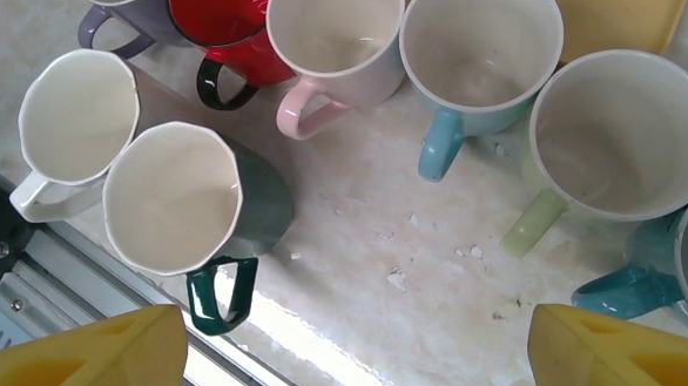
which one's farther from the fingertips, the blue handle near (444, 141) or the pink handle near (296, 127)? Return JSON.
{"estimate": "pink handle"}
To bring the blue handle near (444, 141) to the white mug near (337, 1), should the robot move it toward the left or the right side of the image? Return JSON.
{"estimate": "left"}
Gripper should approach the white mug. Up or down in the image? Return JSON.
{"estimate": "up"}
